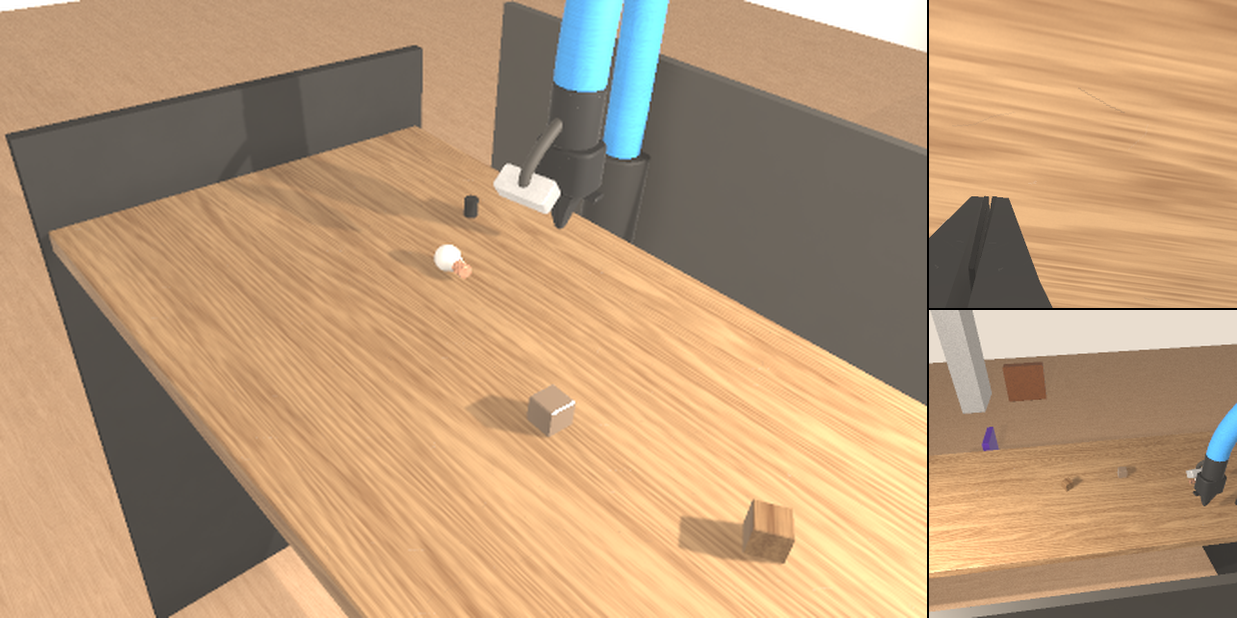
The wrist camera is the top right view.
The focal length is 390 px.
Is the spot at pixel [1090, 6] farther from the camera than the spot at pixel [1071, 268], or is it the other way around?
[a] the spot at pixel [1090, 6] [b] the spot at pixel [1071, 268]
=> b
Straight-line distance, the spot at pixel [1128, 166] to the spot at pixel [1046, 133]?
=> 2.9 cm.
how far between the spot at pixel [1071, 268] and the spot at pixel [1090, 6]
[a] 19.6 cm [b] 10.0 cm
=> b
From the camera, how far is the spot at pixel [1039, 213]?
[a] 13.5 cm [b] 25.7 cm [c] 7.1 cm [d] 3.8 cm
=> a
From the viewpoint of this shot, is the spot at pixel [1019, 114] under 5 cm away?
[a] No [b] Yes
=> a
